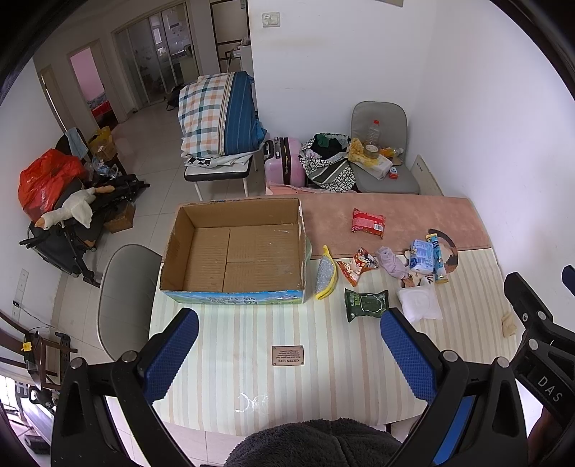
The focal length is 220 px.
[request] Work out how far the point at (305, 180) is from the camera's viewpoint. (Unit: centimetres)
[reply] About 127.9 cm
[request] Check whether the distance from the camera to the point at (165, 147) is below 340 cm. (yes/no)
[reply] Yes
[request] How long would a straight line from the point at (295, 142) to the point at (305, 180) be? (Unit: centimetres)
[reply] About 26.6 cm
